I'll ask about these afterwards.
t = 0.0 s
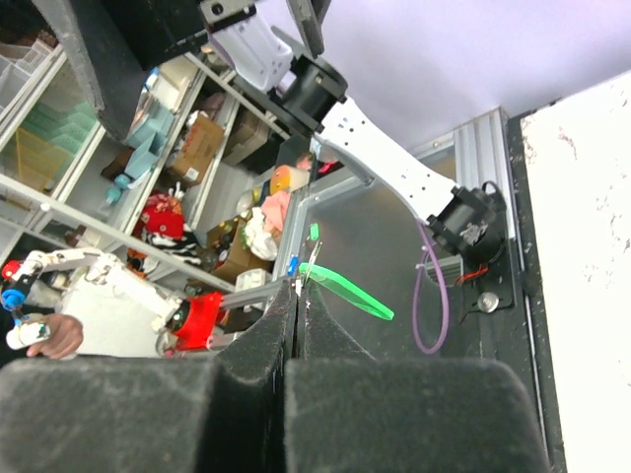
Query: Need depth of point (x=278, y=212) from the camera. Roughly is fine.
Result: roughly 2.1 meters
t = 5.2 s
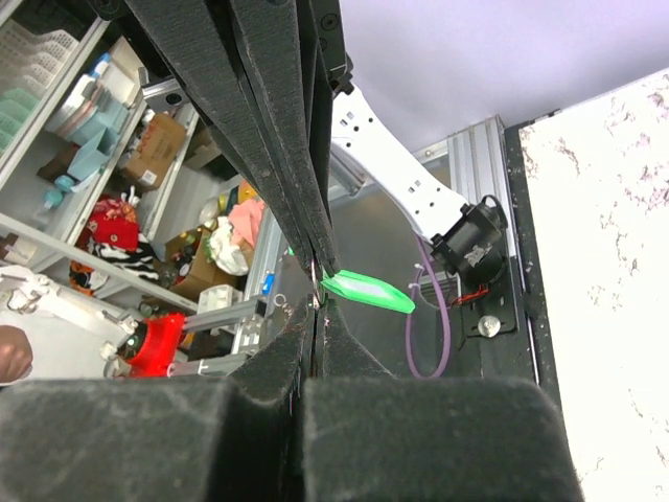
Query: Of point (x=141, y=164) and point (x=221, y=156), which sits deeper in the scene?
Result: point (x=221, y=156)
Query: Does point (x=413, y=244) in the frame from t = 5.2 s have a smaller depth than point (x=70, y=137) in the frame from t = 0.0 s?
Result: yep
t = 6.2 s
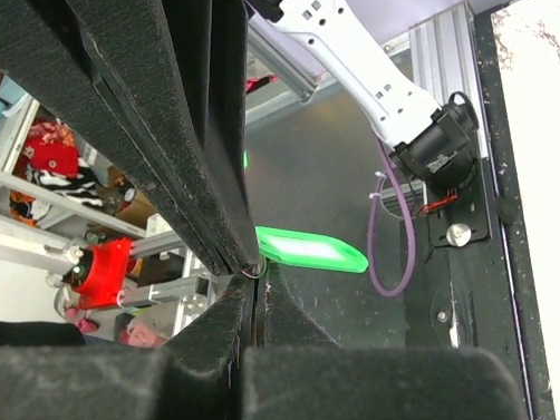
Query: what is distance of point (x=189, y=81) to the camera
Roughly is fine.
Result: roughly 0.1 meters
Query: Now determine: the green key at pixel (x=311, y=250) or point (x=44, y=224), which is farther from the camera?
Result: point (x=44, y=224)
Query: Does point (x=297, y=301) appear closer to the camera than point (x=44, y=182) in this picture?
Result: yep
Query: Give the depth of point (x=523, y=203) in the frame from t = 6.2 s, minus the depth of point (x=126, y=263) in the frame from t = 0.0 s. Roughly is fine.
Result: -1.6 meters
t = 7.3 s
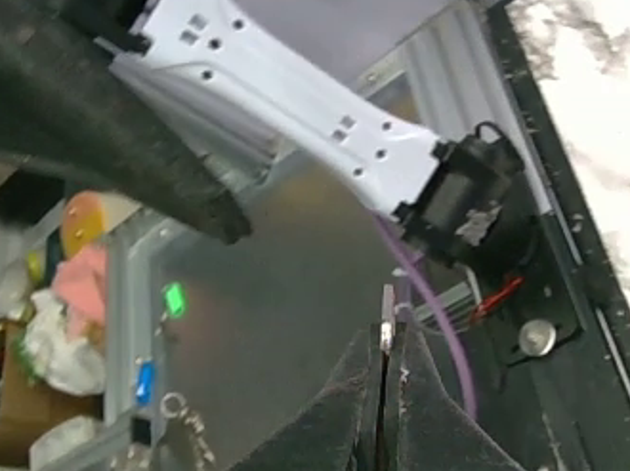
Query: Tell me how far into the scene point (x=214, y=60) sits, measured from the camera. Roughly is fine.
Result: roughly 0.4 meters
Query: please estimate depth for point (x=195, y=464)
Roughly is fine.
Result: roughly 0.8 meters
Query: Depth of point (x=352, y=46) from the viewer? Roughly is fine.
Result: roughly 0.8 meters
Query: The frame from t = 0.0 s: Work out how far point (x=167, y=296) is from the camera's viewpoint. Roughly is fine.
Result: roughly 1.0 meters
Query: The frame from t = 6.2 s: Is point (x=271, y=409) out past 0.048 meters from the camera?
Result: nope
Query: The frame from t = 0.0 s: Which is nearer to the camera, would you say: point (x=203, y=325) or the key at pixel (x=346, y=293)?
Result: the key at pixel (x=346, y=293)
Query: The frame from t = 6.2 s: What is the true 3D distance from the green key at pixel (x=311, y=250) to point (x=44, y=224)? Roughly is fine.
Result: roughly 2.2 meters
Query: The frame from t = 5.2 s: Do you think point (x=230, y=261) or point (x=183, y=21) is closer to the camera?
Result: point (x=183, y=21)
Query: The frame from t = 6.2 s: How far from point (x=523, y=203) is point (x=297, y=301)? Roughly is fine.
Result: roughly 0.3 meters
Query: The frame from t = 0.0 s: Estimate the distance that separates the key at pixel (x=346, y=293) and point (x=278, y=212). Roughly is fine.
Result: roughly 2.0 meters
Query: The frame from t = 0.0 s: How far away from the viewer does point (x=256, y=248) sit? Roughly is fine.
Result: roughly 2.1 meters
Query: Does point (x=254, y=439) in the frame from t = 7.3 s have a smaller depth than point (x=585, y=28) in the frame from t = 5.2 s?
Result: nope
